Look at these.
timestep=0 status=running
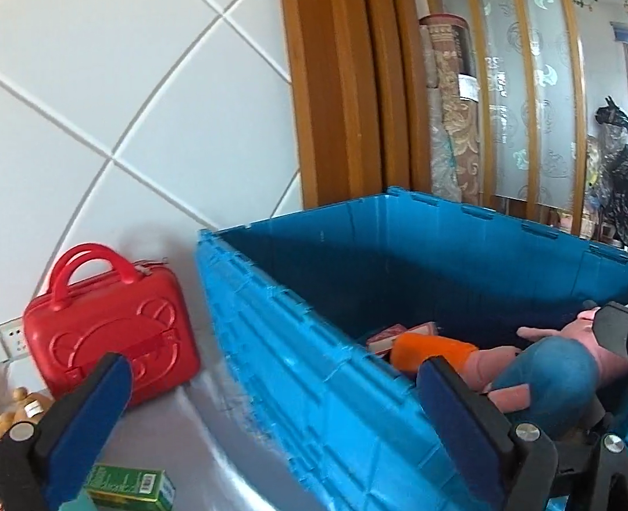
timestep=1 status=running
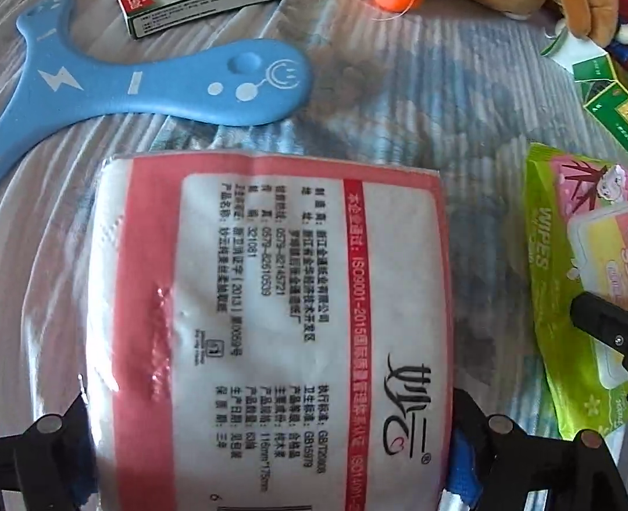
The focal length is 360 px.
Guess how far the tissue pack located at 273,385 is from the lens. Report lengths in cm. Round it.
Roughly 7 centimeters from the viewpoint.
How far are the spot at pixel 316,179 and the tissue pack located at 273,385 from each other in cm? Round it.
Somewhere around 5 centimeters.
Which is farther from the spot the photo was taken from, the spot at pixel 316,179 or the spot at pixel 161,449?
The spot at pixel 316,179 is further.
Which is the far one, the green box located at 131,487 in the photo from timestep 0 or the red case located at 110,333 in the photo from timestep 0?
I think the red case.
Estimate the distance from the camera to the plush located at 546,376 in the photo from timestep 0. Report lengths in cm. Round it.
Estimated at 25 centimeters.
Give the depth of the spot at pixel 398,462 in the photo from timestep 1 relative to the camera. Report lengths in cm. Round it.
It's about 7 centimeters away.
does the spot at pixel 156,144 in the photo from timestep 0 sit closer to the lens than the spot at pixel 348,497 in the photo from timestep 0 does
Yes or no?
No
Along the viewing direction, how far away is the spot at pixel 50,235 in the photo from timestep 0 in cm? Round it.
Looks like 54 centimeters.
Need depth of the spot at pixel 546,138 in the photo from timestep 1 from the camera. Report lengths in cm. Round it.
Approximately 20 centimeters.
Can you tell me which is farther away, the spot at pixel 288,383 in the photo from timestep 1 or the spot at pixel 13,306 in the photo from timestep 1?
the spot at pixel 13,306 in the photo from timestep 1
